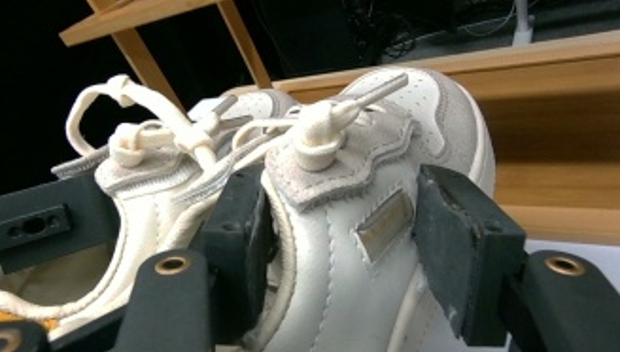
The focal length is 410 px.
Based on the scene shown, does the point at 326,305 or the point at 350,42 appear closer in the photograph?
the point at 326,305

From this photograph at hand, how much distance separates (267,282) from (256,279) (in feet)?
0.03

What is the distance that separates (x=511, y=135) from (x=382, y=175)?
0.882 feet

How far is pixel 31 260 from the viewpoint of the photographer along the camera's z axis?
12.3 cm

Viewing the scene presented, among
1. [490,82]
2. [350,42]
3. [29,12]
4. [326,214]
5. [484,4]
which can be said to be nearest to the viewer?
[326,214]

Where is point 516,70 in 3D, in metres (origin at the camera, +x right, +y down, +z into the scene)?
(0.195, -0.099, 0.385)

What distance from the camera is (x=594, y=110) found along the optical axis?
310mm

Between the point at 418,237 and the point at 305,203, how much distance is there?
29mm

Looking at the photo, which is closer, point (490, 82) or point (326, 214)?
point (326, 214)

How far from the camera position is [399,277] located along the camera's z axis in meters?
0.09

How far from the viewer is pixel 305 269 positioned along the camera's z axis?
0.08 m

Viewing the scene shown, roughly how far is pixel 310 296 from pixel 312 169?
0.03m

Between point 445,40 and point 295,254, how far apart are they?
6.761 ft

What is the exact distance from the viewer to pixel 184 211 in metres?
0.10

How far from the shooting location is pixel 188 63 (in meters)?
1.38

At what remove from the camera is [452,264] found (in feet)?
0.25

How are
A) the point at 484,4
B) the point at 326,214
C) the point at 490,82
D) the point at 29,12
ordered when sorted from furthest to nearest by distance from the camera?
1. the point at 484,4
2. the point at 29,12
3. the point at 490,82
4. the point at 326,214

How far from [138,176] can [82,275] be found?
59 millimetres

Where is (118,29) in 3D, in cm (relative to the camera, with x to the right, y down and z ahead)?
(-13.1, -10.0, 27.8)

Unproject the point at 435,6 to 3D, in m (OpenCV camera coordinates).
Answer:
(0.594, -0.801, 1.926)

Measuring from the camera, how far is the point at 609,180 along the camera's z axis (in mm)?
258

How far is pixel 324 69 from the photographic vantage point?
6.055ft

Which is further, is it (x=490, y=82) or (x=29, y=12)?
(x=29, y=12)
